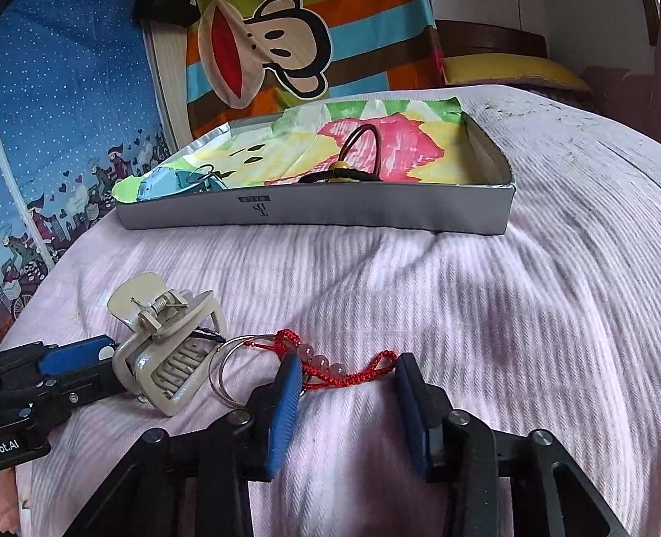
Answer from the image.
Prompt: Say the depth of the spot at pixel (525,96). I need it in inches. Digits only.
Response: 13.8

Prompt: Say the depth of the spot at pixel (525,157). I need it in inches. Digits only.
Response: 8.8

Prompt: Say the depth of the spot at pixel (122,223). I need it in inches. Digits only.
Response: 10.2

Prompt: Say the depth of the spot at pixel (313,224). I need it in inches. Digits only.
Response: 7.7

